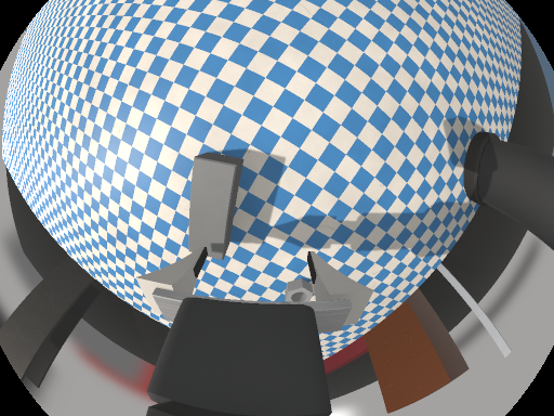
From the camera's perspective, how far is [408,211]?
158 mm

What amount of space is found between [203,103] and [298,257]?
0.155 meters

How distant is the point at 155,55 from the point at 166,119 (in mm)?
63

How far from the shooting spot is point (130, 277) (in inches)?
7.63

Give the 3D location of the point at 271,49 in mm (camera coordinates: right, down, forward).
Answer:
(-4, -117, 108)

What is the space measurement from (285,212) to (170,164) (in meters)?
0.105

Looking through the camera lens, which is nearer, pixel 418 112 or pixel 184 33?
pixel 184 33

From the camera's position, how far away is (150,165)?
140mm

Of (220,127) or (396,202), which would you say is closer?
(220,127)

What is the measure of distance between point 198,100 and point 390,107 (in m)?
0.152

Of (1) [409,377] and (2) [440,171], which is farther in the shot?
(1) [409,377]

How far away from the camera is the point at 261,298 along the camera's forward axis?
198 mm

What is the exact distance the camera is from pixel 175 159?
0.140 metres

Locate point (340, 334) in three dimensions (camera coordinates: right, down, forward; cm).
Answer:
(9.5, 18.9, 23.4)

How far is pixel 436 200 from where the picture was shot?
0.154 metres

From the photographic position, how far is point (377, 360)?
77.5cm

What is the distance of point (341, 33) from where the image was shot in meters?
0.100
